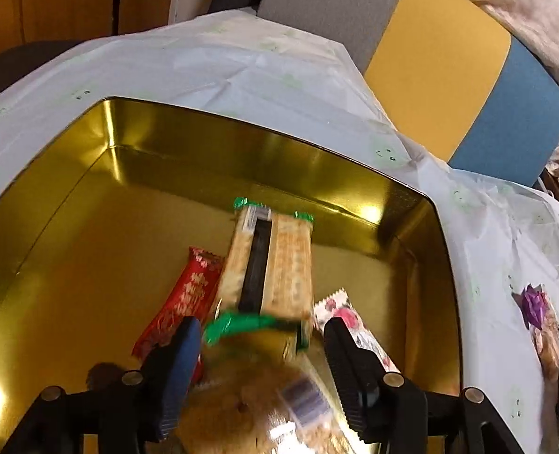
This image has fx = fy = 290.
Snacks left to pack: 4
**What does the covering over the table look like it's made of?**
Thin white plastic sheeting

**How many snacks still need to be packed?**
4 snacks

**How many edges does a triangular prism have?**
A triangular prism has nine edges.

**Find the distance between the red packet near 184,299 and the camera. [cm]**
14

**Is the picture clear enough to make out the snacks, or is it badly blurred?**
It is a little soft, but clear enough to make out the snacks.

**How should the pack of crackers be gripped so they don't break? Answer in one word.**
Gently

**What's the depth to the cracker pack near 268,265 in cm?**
14

